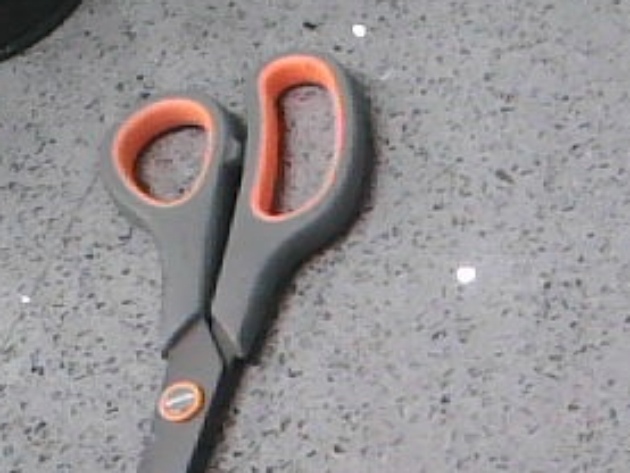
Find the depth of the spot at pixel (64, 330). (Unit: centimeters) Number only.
31.3
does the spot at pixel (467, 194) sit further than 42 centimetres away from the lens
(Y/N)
N
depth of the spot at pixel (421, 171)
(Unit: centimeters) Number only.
31.2
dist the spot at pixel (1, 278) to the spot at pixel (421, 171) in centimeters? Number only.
12.4
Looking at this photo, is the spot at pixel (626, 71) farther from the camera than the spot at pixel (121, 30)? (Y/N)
N
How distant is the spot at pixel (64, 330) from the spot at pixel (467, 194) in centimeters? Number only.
11.6
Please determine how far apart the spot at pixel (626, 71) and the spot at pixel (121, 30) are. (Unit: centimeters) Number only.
17.4
